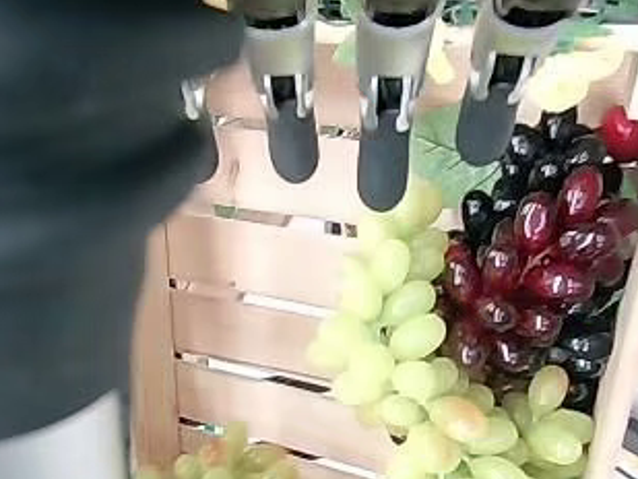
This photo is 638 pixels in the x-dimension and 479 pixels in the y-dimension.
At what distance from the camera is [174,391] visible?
1.901 ft

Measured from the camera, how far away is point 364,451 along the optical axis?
1.645 feet

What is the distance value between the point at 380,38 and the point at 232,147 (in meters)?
0.34

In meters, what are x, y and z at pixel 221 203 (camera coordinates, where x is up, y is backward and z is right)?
(0.027, -0.496, -0.074)

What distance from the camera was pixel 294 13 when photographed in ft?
0.47

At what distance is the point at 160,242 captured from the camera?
0.53 meters

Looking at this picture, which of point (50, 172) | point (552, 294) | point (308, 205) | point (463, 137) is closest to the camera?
point (50, 172)

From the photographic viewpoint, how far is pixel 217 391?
559 mm

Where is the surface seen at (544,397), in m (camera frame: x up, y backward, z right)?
(-0.077, -0.315, 0.110)

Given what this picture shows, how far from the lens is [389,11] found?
5.47 inches

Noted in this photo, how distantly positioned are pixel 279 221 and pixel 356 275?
0.17 m

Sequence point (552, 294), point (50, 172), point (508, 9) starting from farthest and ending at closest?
point (552, 294)
point (508, 9)
point (50, 172)

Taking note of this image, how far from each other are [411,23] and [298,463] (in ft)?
1.51

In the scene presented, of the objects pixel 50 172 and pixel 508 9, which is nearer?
pixel 50 172

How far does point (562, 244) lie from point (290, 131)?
152mm

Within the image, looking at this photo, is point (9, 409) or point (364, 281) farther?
point (364, 281)

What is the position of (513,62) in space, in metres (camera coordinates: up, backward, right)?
(0.037, -0.148, 0.041)

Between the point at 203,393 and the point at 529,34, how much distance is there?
1.603 ft

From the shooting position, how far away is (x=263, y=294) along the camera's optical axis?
504mm

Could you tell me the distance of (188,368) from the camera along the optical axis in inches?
22.28

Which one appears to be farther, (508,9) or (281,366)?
(281,366)

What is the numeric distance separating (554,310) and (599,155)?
0.08 m

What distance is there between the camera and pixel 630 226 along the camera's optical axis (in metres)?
0.30
